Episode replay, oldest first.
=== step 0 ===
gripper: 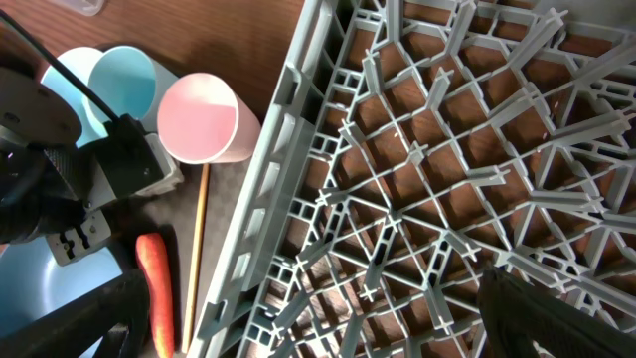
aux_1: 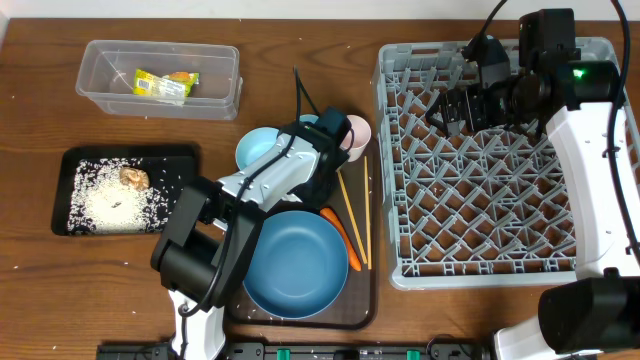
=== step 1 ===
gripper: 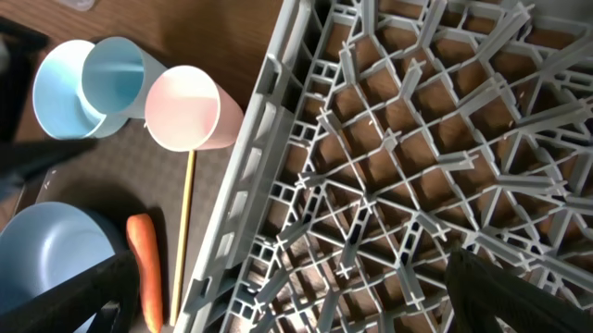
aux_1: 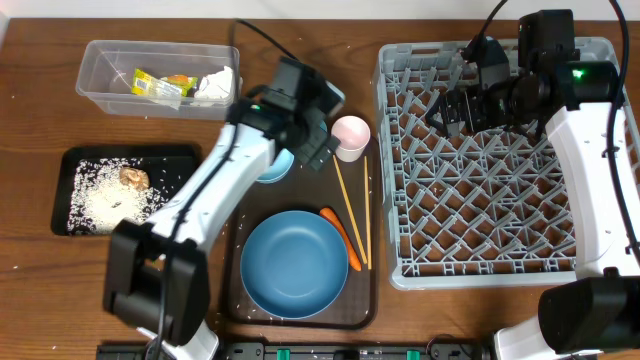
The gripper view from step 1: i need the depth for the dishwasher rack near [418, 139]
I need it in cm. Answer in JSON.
{"estimate_cm": 29.2}

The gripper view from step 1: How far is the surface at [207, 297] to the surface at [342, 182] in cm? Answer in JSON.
{"estimate_cm": 16.6}

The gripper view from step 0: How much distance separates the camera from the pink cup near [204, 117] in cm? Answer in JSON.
{"estimate_cm": 31.2}

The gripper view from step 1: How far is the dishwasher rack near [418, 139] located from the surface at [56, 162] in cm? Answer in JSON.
{"estimate_cm": 30.2}

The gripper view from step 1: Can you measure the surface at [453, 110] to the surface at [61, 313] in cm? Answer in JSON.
{"estimate_cm": 31.2}

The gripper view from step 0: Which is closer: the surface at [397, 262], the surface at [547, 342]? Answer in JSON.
{"estimate": "surface at [547, 342]"}

